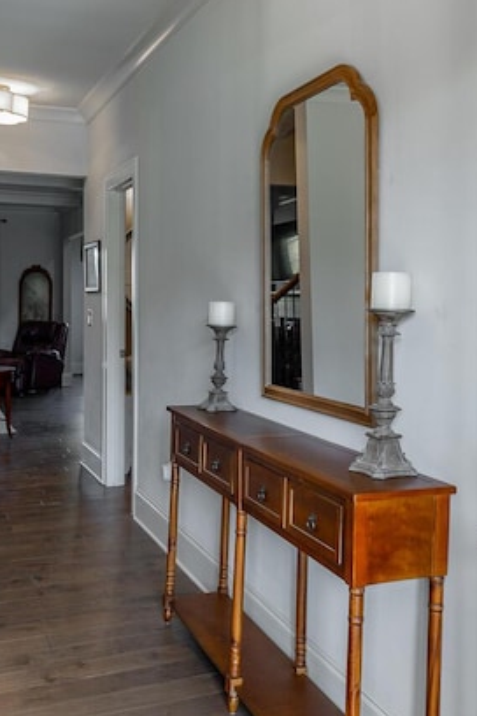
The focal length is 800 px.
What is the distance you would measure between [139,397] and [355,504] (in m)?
3.02

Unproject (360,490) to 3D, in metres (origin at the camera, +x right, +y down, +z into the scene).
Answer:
(0.28, 0.30, 1.88)

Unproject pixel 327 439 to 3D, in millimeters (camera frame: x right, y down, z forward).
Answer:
(278, 247, 2545)

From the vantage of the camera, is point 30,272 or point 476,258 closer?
point 476,258

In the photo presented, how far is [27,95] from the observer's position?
5.59 m

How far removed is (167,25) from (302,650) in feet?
9.98

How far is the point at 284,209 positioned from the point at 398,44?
81 centimetres

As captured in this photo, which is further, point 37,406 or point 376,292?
point 37,406

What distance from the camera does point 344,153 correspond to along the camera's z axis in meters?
2.38

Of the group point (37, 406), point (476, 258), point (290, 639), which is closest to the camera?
point (476, 258)

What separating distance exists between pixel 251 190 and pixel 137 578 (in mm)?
1940

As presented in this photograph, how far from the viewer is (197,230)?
3745 millimetres

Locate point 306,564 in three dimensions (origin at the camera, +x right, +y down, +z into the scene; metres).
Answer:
(0.22, 0.65, 2.64)

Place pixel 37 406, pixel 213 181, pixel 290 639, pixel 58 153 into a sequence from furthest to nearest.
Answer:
1. pixel 37 406
2. pixel 58 153
3. pixel 213 181
4. pixel 290 639

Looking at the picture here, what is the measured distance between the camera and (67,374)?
1230cm

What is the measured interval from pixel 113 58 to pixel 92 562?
293cm

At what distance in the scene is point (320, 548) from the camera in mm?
2035

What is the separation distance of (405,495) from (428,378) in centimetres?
32

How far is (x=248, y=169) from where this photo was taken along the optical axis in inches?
124

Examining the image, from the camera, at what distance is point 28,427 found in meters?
8.21

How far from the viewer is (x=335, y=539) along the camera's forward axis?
1953 millimetres

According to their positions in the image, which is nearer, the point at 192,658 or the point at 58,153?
the point at 192,658

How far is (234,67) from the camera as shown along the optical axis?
325cm
